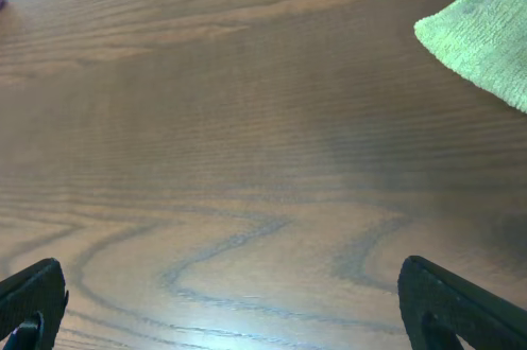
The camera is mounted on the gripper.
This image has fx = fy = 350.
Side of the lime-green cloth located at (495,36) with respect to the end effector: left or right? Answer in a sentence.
I'm going with right.
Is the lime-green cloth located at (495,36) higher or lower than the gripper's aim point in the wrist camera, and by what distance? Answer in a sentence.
It's 51 mm up.
